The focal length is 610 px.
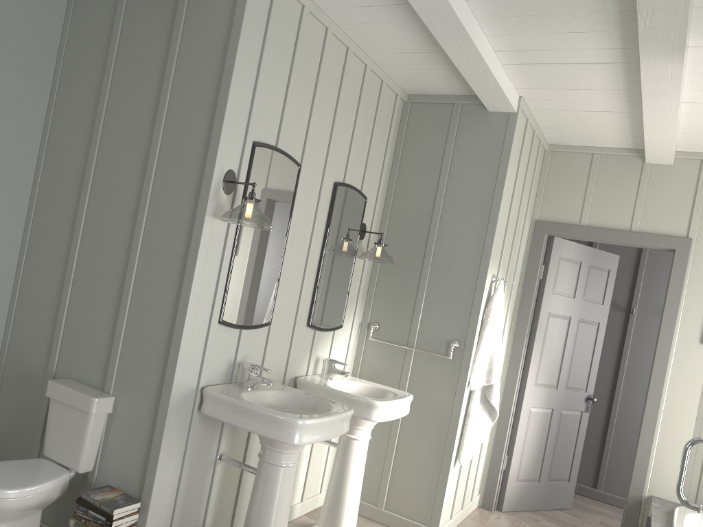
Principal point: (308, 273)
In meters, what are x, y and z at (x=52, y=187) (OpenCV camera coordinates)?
(-1.29, -0.43, 3.06)

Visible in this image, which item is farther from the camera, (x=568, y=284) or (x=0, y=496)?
(x=568, y=284)

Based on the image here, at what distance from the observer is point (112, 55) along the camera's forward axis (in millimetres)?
2917

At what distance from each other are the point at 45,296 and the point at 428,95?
8.65 feet

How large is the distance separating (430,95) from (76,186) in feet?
7.56

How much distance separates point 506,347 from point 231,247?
2704 millimetres

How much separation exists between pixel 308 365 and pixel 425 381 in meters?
0.81

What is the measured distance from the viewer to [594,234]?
4339 millimetres

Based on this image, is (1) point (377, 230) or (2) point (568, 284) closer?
(1) point (377, 230)

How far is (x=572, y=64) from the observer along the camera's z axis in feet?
10.1

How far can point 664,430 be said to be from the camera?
4038mm

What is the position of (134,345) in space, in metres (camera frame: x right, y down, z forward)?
(-0.77, 0.32, 2.68)

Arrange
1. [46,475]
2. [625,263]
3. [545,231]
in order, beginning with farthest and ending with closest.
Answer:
[625,263] → [545,231] → [46,475]

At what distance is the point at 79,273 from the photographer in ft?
9.52

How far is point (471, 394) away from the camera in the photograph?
3808 mm

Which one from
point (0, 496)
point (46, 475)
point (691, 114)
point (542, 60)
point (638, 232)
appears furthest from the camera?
point (638, 232)

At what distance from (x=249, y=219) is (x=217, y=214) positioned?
0.70ft

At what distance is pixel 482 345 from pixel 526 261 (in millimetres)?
1144

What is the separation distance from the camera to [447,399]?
3745 millimetres

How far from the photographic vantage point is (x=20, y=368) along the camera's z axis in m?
3.05

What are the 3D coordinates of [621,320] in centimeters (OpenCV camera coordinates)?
(277, 42, 539)

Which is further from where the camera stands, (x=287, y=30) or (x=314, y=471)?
(x=314, y=471)

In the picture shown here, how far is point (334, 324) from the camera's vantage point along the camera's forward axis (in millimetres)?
3693
